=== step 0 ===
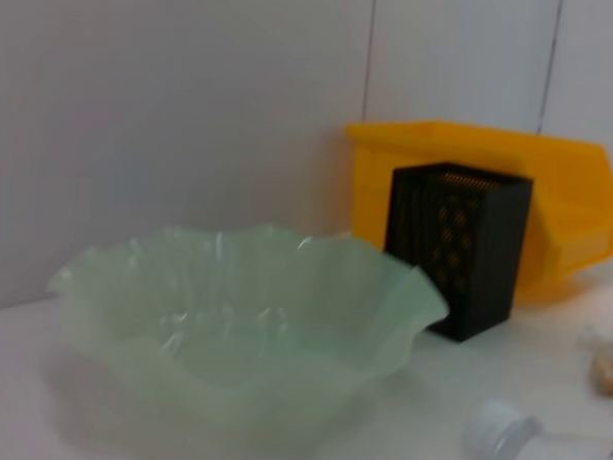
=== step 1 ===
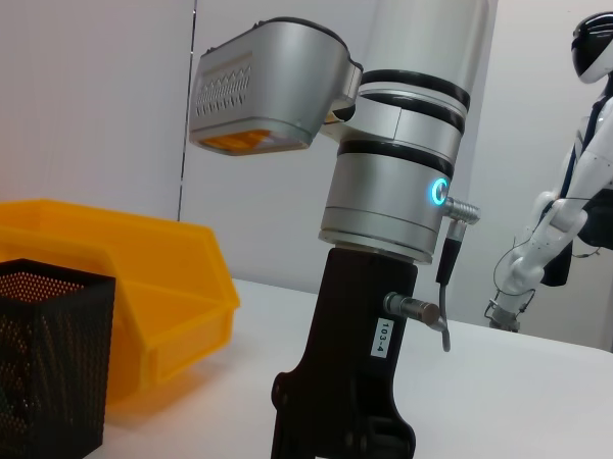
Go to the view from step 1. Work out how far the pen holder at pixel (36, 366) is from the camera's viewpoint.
32.3 centimeters.
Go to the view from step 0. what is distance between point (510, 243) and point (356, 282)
11.1 centimeters.
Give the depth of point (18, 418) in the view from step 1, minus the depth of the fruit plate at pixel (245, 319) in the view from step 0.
-10.5 centimeters.
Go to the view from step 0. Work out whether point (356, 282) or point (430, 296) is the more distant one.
Point (356, 282).
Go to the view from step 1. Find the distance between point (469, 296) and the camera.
249.6 centimeters.
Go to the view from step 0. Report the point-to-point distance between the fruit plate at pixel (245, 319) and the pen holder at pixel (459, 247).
15.3 centimeters.
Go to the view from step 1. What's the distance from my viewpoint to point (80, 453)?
37.5 centimeters.
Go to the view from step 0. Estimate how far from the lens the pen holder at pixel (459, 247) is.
41.4 centimeters.
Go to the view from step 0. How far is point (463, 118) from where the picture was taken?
79.4 centimeters.
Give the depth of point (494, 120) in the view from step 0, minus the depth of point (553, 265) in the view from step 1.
-115.4 centimeters.
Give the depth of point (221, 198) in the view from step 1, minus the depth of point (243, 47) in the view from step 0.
37.1 centimeters.
